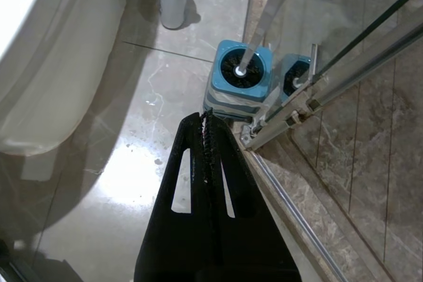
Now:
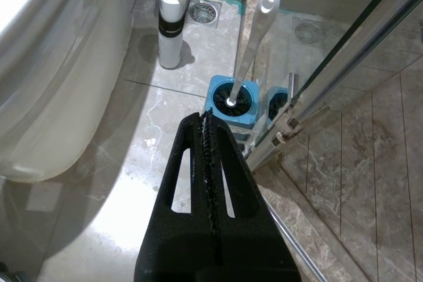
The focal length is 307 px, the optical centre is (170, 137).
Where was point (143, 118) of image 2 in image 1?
[143, 85]
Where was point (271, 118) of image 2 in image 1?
[286, 93]
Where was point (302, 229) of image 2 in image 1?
[310, 206]
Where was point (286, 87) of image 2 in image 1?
[307, 57]
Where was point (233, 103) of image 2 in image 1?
[243, 72]
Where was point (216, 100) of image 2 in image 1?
[224, 68]
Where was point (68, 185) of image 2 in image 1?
[65, 158]
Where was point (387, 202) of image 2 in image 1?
[401, 178]
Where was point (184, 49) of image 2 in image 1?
[189, 6]
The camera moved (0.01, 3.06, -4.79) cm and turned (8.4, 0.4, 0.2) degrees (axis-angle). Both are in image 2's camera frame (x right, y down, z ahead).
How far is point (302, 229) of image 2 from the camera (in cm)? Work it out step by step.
In image 1: (310, 206)
Lens distortion: small
Without the rotation = (310, 206) rotated by (-8.4, -0.4, -0.2) degrees = (314, 254)
Shift in y = 254 - 229 = 25 px
Pixels from centre = 254 - 137 = 117 px
Depth = (focal length × move down - pixels from centre × move ahead) / shift = (307 × 3.06 - 117 × (-4.79)) / 25 = (939.42 - (-560.43)) / 25 = 1499.85 / 25 = 60.0 cm
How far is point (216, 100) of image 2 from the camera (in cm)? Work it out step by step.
In image 1: (224, 68)
Lens distortion: small
Without the rotation = (224, 68) rotated by (-8.4, -0.4, -0.2) degrees = (220, 114)
Shift in y = 114 - 100 = 14 px
Pixels from centre = 114 - 137 = -23 px
Depth = (focal length × move down - pixels from centre × move ahead) / shift = (307 × 3.06 - (-23) × (-4.79)) / 14 = (939.42 - 110.17) / 14 = 829.25 / 14 = 59.2 cm
